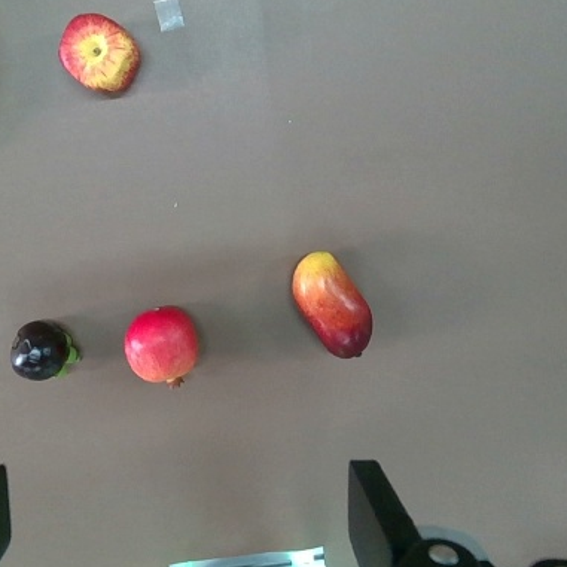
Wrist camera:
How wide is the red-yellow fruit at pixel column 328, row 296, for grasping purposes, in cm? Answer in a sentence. It measures about 6 centimetres.
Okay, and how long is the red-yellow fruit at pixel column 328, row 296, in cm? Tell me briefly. close to 11 centimetres
